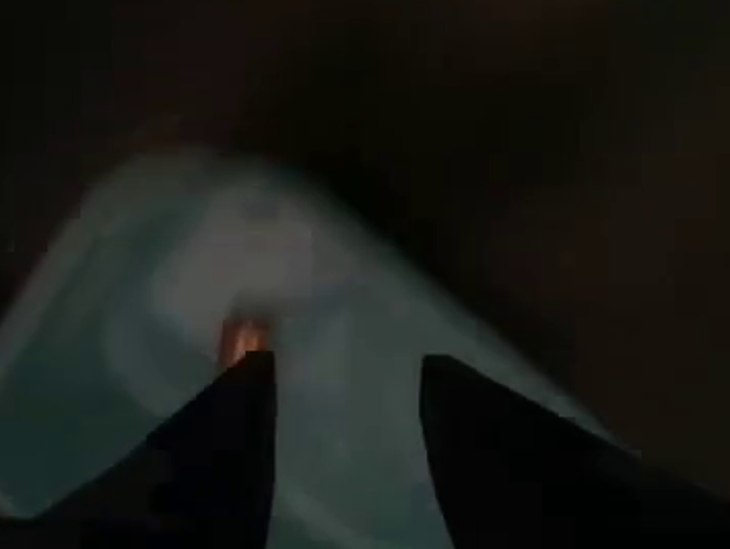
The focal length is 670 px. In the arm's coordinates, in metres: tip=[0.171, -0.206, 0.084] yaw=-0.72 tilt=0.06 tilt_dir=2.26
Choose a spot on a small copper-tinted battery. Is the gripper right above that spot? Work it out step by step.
Small copper-tinted battery: pixel (246, 331)
Going straight down, the gripper lands at: (338, 225)
Gap right in the picture: about -0.028 m
Gap up in the picture: about -0.034 m
Picture right, in the arm's axes = (cos(yaw), sin(yaw)) = (cos(-0.72), sin(-0.72)) = (0.752, -0.659)
Picture up, in the arm's axes = (-sin(yaw), cos(yaw)) = (0.659, 0.752)
Move = gap right * picture right + gap up * picture up = -0.028 * (0.752, -0.659) + (-0.034) * (0.659, 0.752) = (-0.043, -0.007) m
Target = tip + move = (0.171, -0.206) + (-0.043, -0.007) = (0.128, -0.213) m
Length of the move = sqrt((-0.043)^2 + (-0.007)^2) = 0.044 m
Lined up (within 0.02 m)? 0.044 >= 0.02, so no
